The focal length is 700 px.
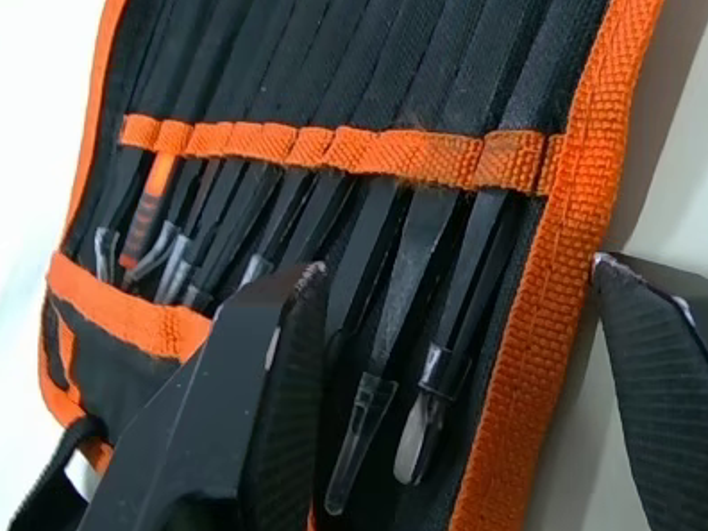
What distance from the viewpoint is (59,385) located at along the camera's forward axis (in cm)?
21.6

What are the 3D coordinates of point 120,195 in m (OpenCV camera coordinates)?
(-0.066, -0.020, 0.202)

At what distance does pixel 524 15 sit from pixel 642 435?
66mm

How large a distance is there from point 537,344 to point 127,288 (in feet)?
0.40

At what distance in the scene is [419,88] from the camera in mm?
123

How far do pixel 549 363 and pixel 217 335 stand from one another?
0.04 meters

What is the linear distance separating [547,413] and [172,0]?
17.4cm

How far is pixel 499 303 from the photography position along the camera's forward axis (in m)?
0.10

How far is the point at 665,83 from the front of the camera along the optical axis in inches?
3.96

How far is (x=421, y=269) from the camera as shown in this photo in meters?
0.11

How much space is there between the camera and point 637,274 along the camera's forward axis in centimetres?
8.0

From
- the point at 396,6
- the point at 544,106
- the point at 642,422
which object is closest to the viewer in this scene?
the point at 642,422

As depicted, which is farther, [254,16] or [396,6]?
[254,16]

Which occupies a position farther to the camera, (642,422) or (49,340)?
(49,340)

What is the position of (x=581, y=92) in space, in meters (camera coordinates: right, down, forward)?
(0.034, -0.026, 0.101)

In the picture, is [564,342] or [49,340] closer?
[564,342]

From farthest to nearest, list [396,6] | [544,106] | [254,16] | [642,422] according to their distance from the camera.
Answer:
[254,16] → [396,6] → [544,106] → [642,422]

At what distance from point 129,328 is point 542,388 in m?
0.11

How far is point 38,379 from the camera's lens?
231 millimetres

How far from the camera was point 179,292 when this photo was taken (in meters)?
0.17

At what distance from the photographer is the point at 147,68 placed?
20.9 centimetres

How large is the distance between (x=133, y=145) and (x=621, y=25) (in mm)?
146

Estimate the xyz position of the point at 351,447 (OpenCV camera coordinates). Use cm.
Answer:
(0.0, 2.8, 11.0)
